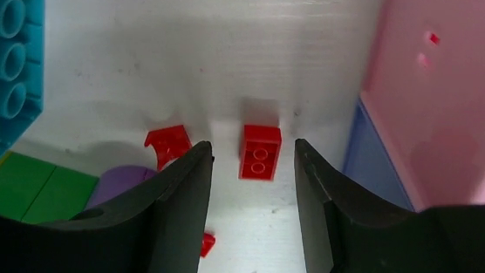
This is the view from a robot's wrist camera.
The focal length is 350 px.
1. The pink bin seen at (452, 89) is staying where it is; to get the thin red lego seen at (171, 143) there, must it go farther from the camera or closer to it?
closer
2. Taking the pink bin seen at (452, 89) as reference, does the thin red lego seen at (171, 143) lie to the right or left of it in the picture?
left
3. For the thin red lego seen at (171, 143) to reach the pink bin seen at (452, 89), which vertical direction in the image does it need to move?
up
